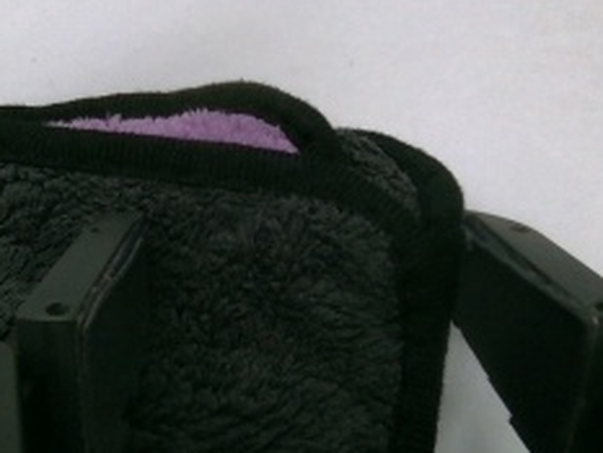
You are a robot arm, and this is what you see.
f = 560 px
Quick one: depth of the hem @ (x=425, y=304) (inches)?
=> 4 in
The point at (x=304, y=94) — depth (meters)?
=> 0.14 m
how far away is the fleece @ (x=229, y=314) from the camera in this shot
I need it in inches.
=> 3 in
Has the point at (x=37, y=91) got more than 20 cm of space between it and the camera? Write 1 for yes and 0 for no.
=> 0
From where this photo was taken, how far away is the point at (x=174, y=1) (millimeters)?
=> 154 mm
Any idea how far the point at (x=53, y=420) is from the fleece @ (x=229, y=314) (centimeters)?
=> 3 cm
